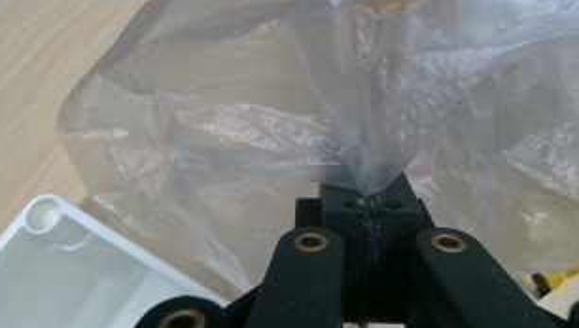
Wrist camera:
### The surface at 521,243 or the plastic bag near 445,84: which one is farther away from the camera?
surface at 521,243

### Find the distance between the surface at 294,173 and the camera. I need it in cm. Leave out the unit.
10.7

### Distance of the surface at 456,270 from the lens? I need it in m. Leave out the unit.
0.067

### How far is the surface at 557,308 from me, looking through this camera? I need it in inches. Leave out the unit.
8.7

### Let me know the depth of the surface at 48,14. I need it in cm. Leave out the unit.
36.3

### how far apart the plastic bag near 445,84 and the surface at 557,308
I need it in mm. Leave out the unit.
195

